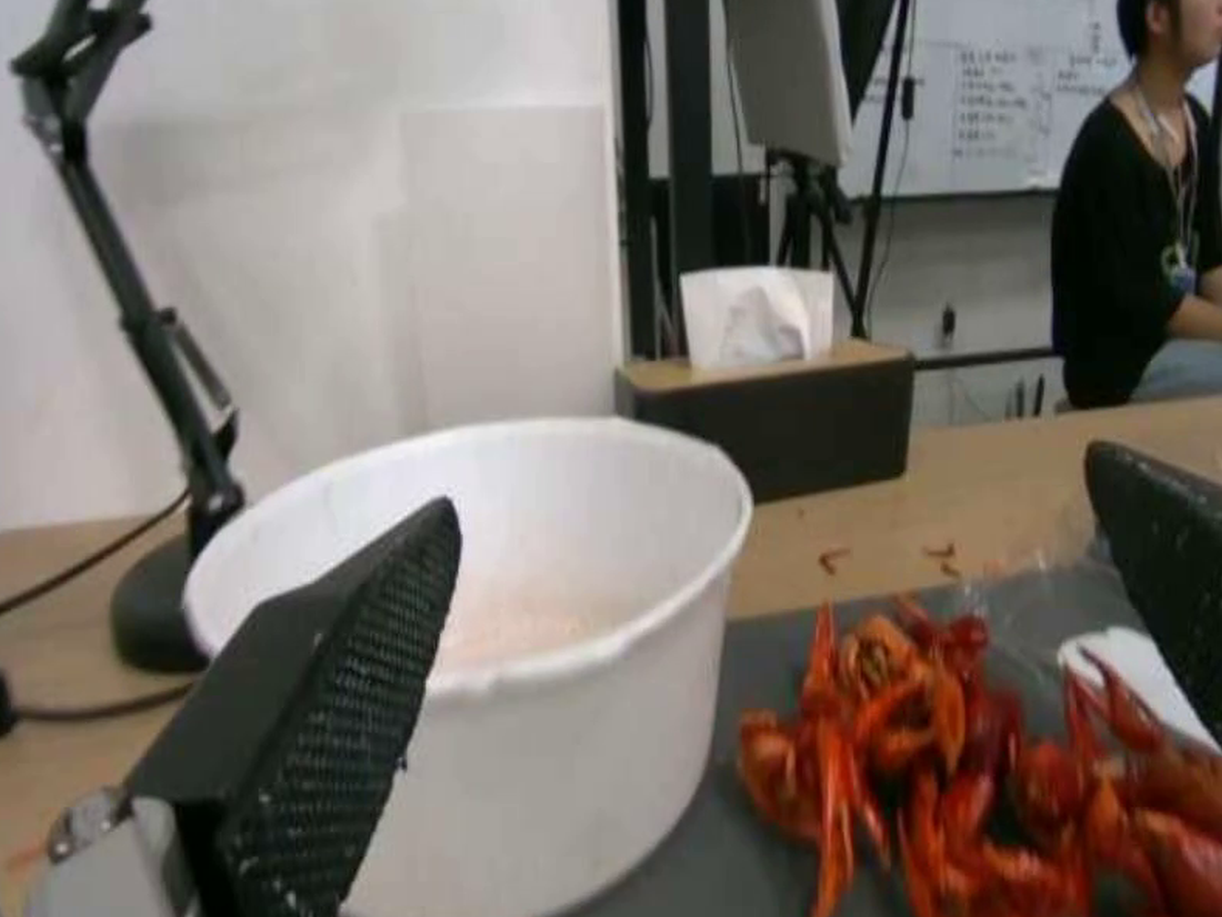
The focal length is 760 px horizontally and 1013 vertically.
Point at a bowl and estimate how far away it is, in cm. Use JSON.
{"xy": [580, 609], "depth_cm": 40.2}
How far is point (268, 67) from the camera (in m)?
0.55
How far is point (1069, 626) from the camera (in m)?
0.42
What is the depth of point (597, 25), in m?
0.60
